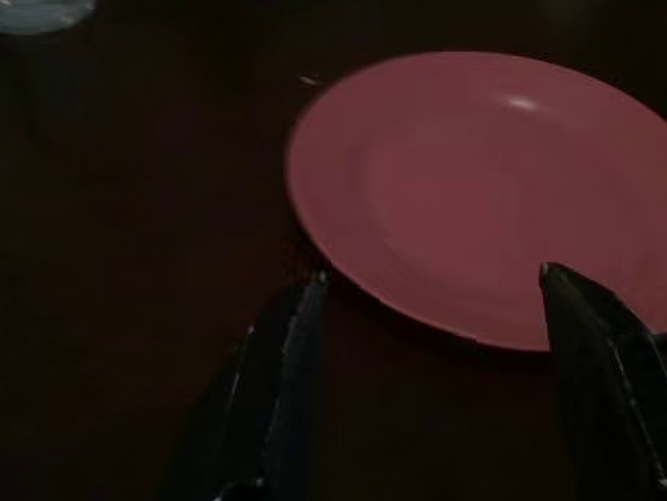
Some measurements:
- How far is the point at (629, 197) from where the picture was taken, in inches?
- The camera is 11.6 inches from the point at (629, 197).
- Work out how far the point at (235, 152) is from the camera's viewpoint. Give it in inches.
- Approximately 12.6 inches.
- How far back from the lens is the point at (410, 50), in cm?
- Somewhere near 39.6 centimeters.
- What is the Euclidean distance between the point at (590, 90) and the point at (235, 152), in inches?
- That's roughly 7.9 inches.
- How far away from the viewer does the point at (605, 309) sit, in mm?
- 83 millimeters.
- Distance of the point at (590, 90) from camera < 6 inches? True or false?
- False.
